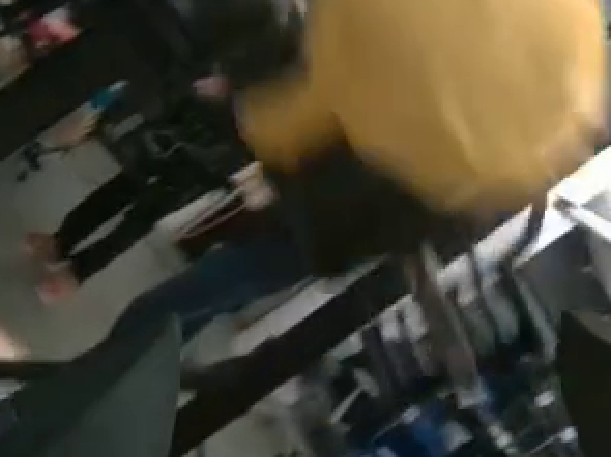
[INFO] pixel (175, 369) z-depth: 10.2 centimetres
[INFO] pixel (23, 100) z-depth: 56.1 centimetres
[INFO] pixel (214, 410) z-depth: 70.3 centimetres
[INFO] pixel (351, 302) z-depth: 69.1 centimetres
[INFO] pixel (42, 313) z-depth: 270.4 centimetres
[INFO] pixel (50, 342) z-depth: 262.6 centimetres
